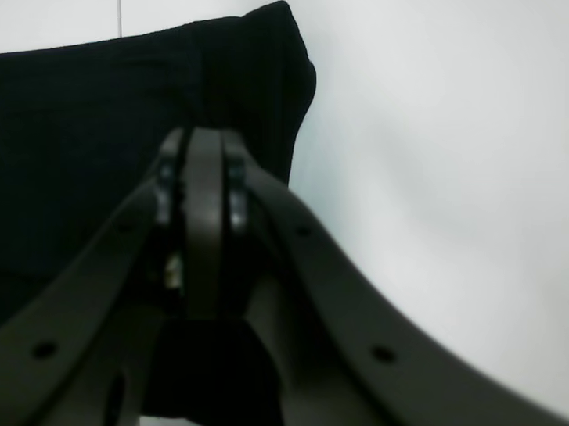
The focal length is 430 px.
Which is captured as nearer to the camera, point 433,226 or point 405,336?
point 405,336

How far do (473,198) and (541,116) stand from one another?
0.054m

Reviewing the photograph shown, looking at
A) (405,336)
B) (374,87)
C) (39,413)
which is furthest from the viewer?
(374,87)

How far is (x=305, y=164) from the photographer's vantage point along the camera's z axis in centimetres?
23.9

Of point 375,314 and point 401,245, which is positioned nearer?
point 375,314

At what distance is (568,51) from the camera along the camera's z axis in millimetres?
242

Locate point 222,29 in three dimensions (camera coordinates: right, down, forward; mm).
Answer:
(-33, -97, 221)

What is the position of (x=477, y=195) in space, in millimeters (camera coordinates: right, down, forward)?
(99, -9, 246)

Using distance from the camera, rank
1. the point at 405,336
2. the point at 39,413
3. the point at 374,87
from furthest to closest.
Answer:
the point at 374,87
the point at 405,336
the point at 39,413

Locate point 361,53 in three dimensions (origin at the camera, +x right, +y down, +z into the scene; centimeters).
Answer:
(4.0, -8.5, 23.6)

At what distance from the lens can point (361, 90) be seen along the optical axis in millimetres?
238

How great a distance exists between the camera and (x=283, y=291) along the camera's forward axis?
0.265ft

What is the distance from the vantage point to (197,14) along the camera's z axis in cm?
22.2

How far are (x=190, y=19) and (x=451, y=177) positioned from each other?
0.163 m

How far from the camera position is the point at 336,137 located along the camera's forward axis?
0.240 m

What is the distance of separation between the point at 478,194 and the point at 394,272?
0.060 metres

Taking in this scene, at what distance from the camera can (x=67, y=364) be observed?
0.172 ft

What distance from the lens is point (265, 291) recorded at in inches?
3.50

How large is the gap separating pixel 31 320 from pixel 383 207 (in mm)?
205

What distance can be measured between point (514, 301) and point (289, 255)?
207 millimetres

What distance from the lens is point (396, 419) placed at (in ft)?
0.169

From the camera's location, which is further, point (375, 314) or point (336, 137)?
point (336, 137)

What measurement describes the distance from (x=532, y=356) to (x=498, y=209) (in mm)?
80
